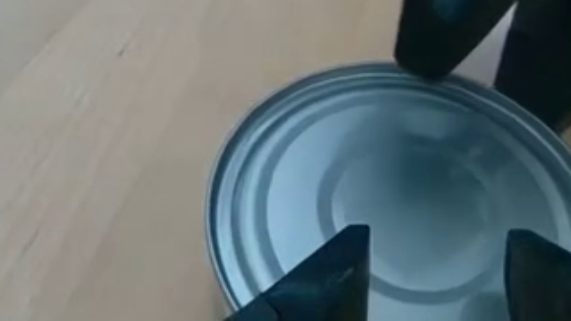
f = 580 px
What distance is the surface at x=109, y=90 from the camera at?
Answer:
0.180 meters
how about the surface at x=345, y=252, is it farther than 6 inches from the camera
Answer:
nope
